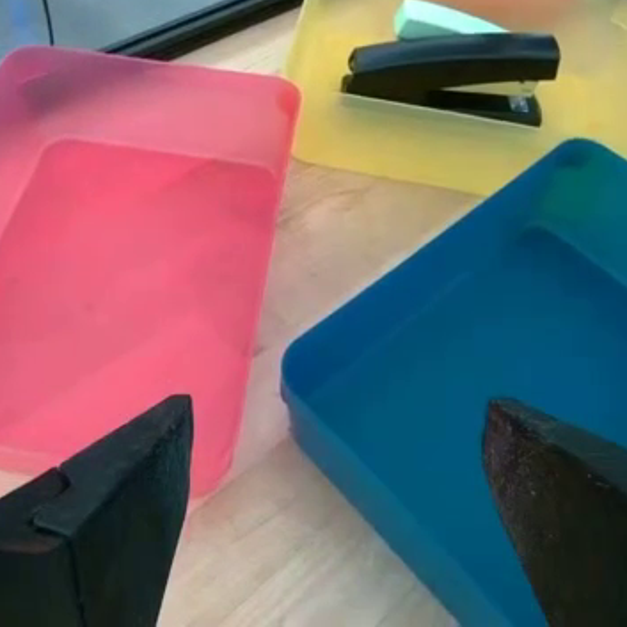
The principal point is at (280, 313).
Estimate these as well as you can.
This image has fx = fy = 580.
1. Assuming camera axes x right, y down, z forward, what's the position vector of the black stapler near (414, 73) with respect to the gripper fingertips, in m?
0.087, -0.192, 0.304
